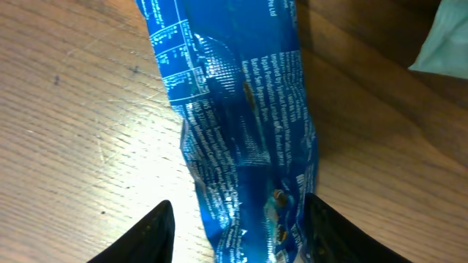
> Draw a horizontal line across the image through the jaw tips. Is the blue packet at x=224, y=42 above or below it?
Above
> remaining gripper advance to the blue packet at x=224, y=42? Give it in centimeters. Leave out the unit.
0.9
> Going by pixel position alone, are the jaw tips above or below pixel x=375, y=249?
Above
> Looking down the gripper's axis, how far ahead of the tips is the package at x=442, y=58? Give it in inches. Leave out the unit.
0.4
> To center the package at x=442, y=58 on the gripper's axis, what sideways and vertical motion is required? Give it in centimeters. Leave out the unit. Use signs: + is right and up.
7.1, 6.0
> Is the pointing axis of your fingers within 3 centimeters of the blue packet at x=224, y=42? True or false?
False
